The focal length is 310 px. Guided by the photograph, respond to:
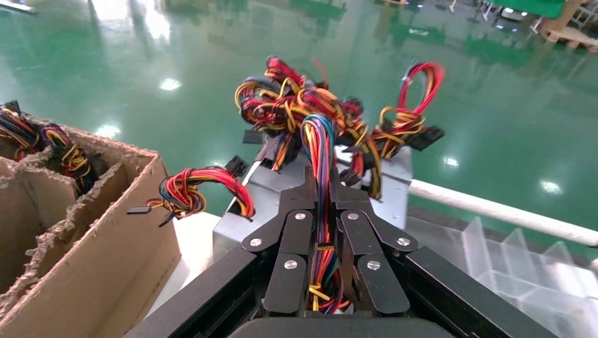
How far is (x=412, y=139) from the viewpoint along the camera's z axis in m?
0.41

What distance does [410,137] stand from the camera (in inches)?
16.21

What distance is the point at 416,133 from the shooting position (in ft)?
1.34
